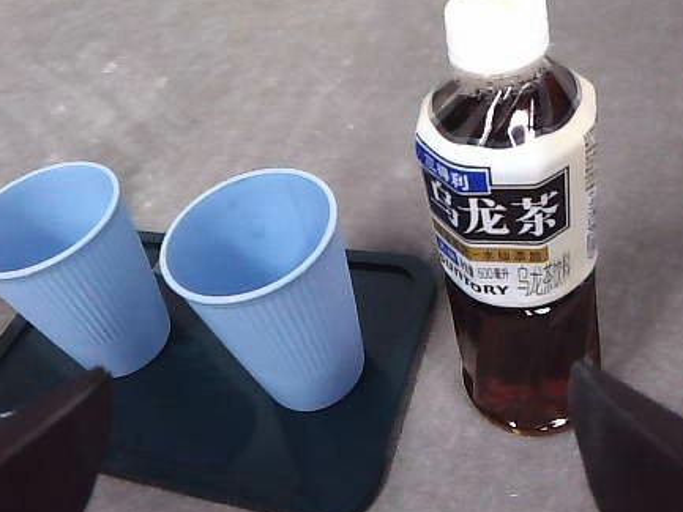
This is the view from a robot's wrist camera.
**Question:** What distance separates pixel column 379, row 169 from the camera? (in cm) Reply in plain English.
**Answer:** From the lens, pixel column 379, row 169 is about 49.0 centimeters away.

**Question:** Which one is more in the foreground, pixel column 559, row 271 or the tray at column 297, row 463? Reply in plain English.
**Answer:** Checking pixel column 559, row 271 against the tray at column 297, row 463, the one with less depth is pixel column 559, row 271.

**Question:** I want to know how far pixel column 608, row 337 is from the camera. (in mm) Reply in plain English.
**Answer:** From where the picture was taken, pixel column 608, row 337 is about 363 millimeters away.

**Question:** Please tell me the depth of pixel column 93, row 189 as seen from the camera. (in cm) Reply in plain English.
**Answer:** The camera sees pixel column 93, row 189 at a depth of 38.4 centimeters.

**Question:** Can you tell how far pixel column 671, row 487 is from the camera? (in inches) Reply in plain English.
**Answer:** The distance from the camera to pixel column 671, row 487 is 3.6 inches.

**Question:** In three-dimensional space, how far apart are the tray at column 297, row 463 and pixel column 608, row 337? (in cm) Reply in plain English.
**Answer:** The tray at column 297, row 463 and pixel column 608, row 337 are 16.7 centimeters apart.

